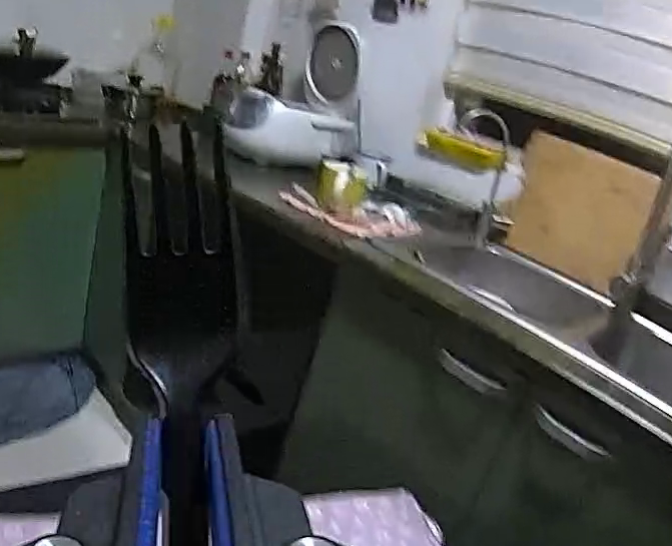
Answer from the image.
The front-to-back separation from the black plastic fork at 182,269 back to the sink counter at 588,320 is 90 cm.
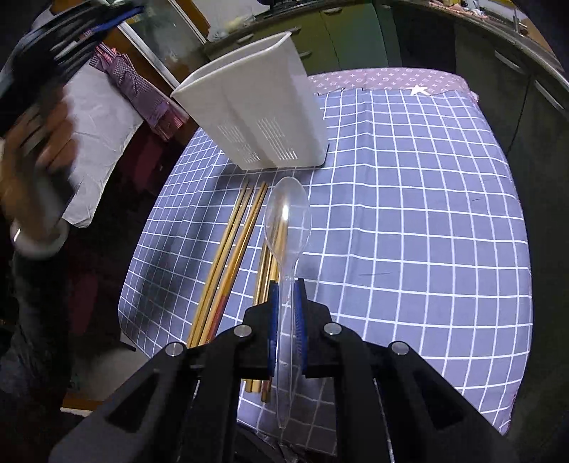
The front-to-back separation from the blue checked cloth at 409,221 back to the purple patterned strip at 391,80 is 10 cm.
